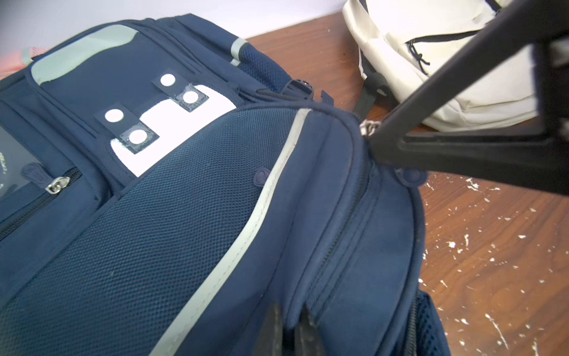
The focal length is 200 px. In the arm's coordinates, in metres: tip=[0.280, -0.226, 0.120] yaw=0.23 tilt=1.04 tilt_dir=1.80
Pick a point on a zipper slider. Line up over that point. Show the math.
Zipper slider: at (48, 182)
Where the gripper would land: (283, 295)
Offset right in the image ~ -0.181 m
Offset up in the image ~ 0.074 m
Image right, in the arm's axes = (cos(yaw), sin(yaw)) = (cos(0.23), sin(0.23)) = (0.974, 0.228)
Image up, in the arm's axes = (-sin(yaw), cos(yaw)) = (-0.228, 0.974)
Move = offset right * image right + offset up * image up = -0.181 * (0.974, 0.228) + 0.074 * (-0.228, 0.974) = (-0.193, 0.031) m
New position = tip + move = (0.280, -0.226) + (-0.193, 0.031) = (0.087, -0.195) m
Distance to move = sqrt((-0.193)**2 + 0.031**2) = 0.195 m
Already lined up (within 0.02 m)? 0.195 >= 0.02, so no
